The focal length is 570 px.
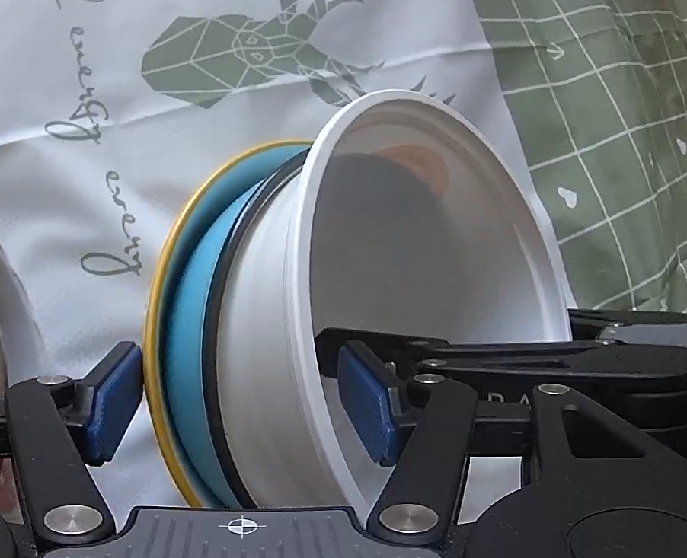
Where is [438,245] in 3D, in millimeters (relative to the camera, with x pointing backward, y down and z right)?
(-180, -10, 30)

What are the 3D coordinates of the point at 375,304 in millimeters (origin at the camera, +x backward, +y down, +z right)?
(-178, 8, 10)

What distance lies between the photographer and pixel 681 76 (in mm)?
450

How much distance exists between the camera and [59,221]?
0.716ft

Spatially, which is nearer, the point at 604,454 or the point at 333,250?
the point at 604,454

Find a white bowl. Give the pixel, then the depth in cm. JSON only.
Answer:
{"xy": [429, 263], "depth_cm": 18.1}

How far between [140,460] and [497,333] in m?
0.151

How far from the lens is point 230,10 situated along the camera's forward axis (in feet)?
0.859

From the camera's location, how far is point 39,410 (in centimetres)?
8.4

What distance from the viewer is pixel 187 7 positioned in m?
0.252

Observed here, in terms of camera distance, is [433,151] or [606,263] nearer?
[433,151]

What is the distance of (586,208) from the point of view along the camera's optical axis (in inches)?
13.82

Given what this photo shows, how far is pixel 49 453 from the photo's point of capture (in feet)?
0.234

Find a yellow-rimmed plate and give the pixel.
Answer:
[163, 278]

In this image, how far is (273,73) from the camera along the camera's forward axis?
0.268 meters

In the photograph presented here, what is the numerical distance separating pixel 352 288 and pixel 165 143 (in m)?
0.124

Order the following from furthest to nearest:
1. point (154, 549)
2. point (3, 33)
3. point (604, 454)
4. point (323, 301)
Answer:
1. point (3, 33)
2. point (323, 301)
3. point (604, 454)
4. point (154, 549)

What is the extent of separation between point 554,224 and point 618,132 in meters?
0.097

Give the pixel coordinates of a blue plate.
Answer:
[190, 323]

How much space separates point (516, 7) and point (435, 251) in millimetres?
266
